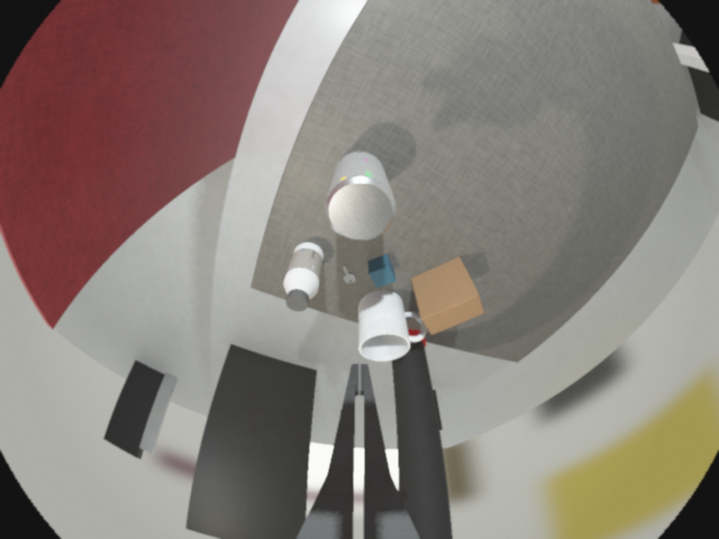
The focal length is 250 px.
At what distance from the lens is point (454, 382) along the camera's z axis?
209.7 centimetres

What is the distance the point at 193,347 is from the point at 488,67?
238.8 cm

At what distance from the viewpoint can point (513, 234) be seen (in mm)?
376

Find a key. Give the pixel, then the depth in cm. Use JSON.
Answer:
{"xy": [348, 276], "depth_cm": 42.7}

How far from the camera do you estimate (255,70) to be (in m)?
0.59

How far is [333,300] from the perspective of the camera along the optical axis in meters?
0.47

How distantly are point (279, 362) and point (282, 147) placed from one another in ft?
4.97

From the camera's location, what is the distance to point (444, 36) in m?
0.20

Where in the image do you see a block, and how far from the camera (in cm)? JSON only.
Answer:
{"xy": [381, 271], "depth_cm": 38.1}

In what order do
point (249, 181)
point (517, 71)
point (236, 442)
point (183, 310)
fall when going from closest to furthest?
1. point (517, 71)
2. point (249, 181)
3. point (236, 442)
4. point (183, 310)

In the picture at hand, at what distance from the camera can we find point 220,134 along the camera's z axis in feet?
2.06

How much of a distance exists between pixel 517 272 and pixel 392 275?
266 mm

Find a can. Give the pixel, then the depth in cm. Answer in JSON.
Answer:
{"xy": [360, 198], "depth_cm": 21.5}

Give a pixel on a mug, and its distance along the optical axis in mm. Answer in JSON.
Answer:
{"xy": [384, 320], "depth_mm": 397}

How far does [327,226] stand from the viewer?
36.9 centimetres

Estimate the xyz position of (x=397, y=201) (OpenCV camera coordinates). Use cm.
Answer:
(5.4, -9.7, 34.5)

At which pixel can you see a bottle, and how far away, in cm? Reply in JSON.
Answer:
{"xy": [303, 275], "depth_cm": 32.8}

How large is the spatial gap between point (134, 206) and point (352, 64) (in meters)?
0.49

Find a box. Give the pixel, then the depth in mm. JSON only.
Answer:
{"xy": [446, 297], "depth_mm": 363}

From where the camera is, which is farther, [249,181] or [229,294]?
[229,294]

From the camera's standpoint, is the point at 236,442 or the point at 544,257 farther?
the point at 236,442

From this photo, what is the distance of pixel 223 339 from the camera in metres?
1.64

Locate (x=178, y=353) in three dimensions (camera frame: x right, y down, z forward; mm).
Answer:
(-1715, 791, 1838)
